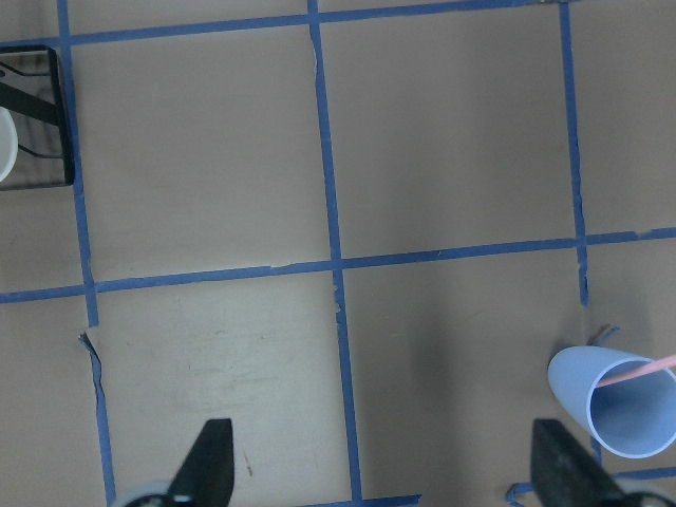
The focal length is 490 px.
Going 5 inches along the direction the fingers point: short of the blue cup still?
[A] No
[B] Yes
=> B
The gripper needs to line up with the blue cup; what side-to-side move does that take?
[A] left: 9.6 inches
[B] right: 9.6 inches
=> B
